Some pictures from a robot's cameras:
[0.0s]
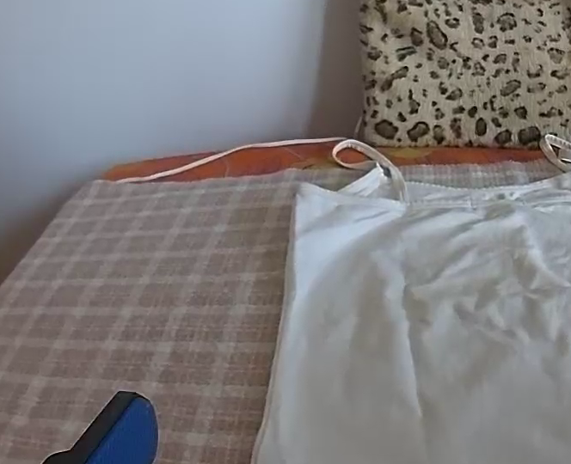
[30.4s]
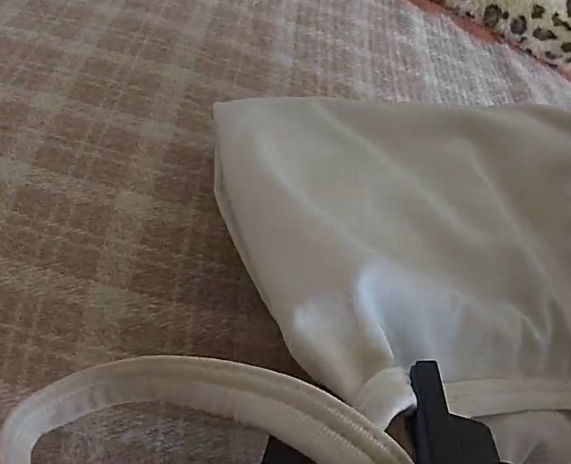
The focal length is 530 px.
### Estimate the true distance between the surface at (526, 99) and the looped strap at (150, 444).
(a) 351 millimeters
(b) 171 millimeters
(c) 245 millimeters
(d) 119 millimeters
(a)

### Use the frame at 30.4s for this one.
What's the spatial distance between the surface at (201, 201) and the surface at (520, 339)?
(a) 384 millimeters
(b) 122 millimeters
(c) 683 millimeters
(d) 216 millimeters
(b)

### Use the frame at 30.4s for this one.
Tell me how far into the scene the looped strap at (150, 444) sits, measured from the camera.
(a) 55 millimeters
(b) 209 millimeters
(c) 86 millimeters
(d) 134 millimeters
(d)

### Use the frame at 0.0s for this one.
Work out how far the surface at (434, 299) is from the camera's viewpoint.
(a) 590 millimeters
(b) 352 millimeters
(b)

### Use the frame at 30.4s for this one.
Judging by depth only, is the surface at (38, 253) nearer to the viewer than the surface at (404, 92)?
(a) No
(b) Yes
(b)

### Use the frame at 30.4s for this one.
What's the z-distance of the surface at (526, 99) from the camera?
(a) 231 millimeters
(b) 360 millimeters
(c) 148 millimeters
(b)

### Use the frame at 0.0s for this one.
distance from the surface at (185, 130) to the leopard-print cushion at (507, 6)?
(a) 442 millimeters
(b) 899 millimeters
(a)

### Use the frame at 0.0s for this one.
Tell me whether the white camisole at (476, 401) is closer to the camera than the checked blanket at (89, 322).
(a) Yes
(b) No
(a)

